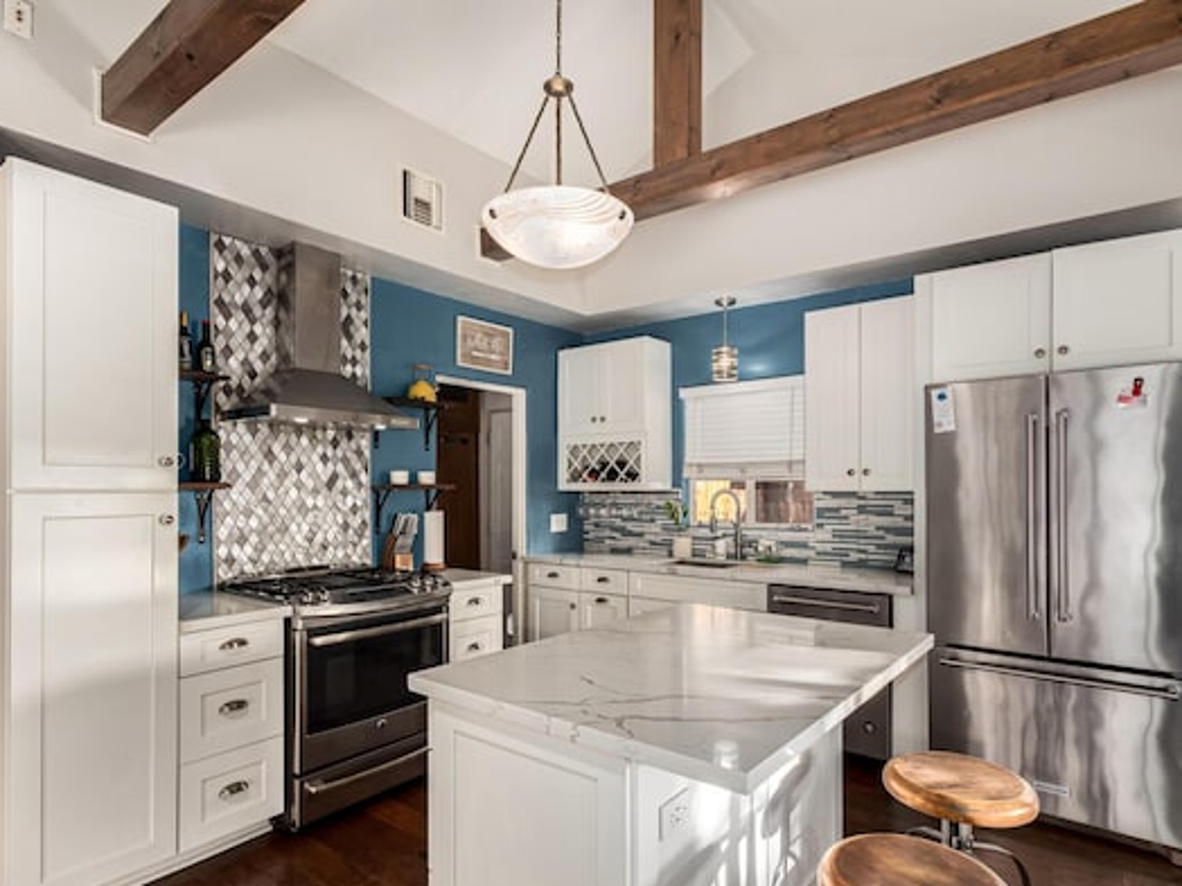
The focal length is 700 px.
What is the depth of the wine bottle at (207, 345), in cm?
306.1
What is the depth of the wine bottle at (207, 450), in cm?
308.8
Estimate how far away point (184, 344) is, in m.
3.018
